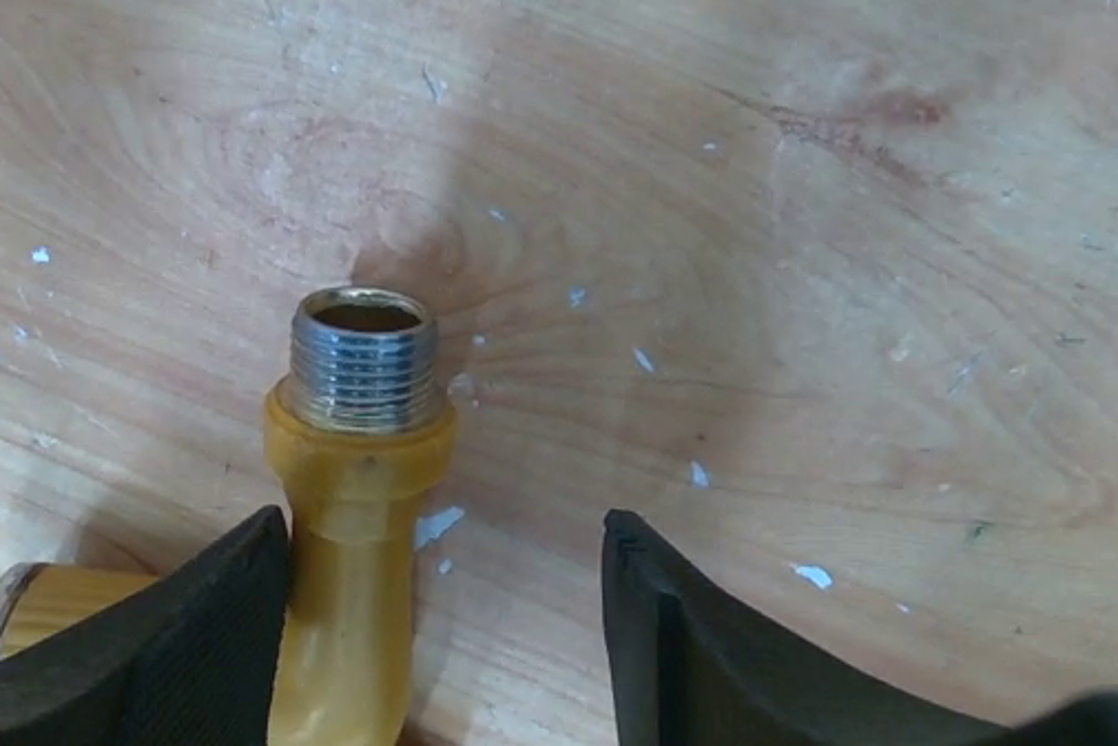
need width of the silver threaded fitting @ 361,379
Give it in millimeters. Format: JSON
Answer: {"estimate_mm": 19}
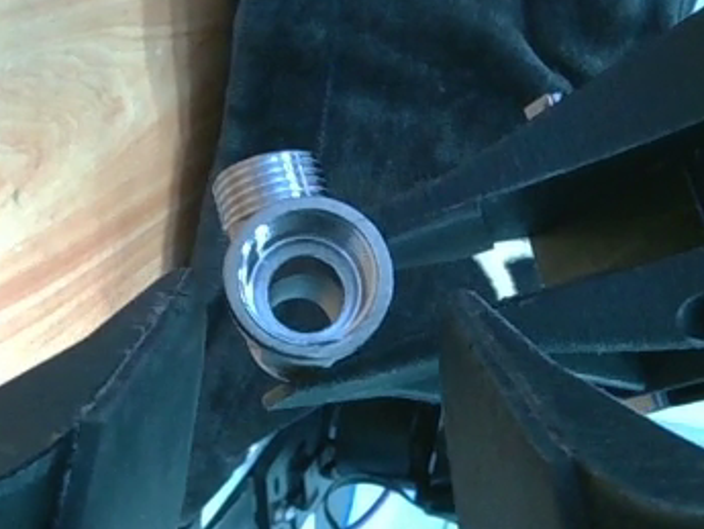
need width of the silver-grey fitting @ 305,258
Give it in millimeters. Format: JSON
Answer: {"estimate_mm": 26}
